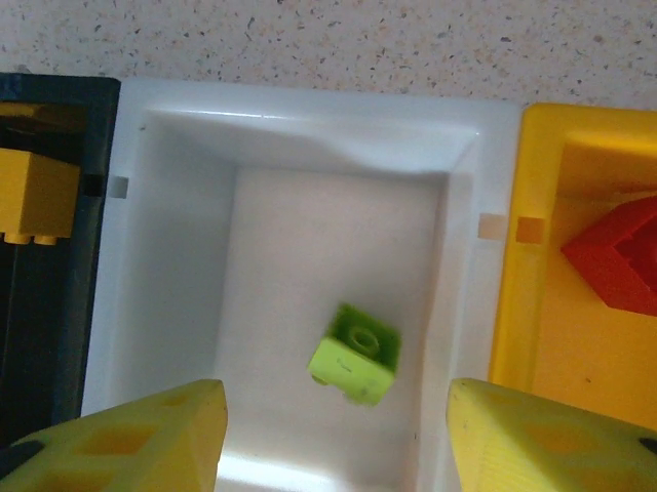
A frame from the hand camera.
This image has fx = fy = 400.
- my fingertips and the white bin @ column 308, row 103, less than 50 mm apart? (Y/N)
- N
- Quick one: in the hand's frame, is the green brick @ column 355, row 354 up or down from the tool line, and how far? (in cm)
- Go 3.4 cm down.
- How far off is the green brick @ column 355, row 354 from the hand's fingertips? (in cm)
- 6.5 cm from the fingertips.
